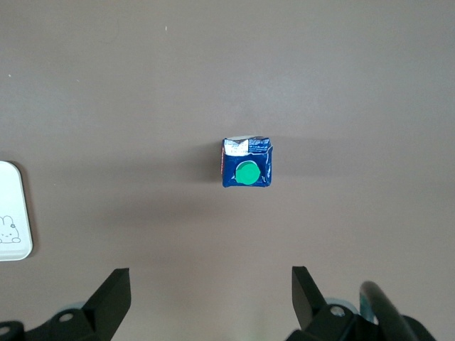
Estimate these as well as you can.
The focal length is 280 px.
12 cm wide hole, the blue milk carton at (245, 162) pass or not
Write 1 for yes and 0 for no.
1
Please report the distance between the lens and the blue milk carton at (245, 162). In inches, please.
Maybe 15 in.
